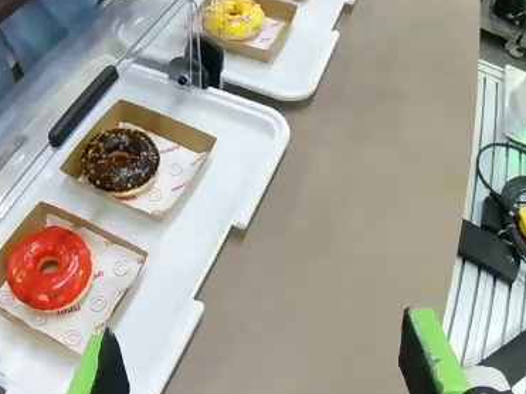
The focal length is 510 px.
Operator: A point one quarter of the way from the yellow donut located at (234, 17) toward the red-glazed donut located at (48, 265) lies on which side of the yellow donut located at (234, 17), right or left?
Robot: left
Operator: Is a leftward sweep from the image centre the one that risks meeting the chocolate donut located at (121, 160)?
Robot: yes
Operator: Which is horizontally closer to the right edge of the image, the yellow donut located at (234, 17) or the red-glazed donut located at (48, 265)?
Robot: the yellow donut
